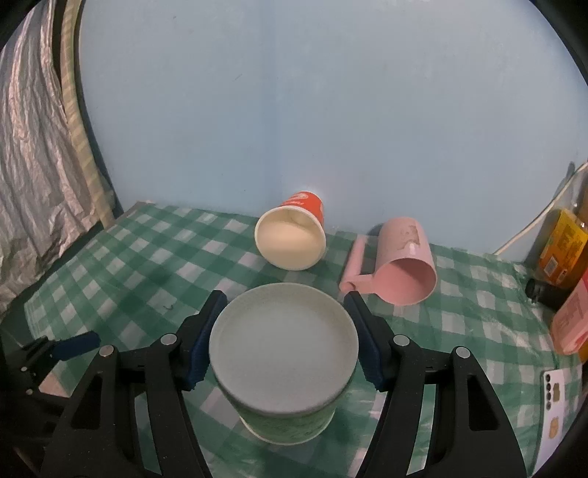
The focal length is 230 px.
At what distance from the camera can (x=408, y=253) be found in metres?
0.20

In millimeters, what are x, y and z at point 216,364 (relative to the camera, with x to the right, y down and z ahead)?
(-25, 46, 72)

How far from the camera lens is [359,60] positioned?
206 millimetres

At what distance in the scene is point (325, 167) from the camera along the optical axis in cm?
31.1

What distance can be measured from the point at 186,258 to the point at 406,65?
0.40 metres

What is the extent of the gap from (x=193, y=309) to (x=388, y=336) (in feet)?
0.73

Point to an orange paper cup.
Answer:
(292,238)

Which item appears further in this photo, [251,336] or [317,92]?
[317,92]

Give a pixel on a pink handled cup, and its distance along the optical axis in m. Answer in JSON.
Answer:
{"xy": [404, 268], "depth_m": 0.271}

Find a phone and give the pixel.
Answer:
(555, 405)

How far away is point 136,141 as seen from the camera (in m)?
0.38

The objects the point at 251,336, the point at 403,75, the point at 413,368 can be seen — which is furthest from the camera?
the point at 403,75

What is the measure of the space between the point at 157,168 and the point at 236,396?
1.558ft

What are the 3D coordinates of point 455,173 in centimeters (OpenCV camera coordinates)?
(23.9, -9.2, 24.5)

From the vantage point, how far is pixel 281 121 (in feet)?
0.95

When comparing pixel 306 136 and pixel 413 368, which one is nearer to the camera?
pixel 413 368

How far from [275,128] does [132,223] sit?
340mm

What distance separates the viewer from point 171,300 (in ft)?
0.81

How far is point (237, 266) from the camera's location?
298mm

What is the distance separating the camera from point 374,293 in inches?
10.02

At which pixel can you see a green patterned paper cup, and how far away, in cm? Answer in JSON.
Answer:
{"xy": [283, 353], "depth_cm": 7.6}
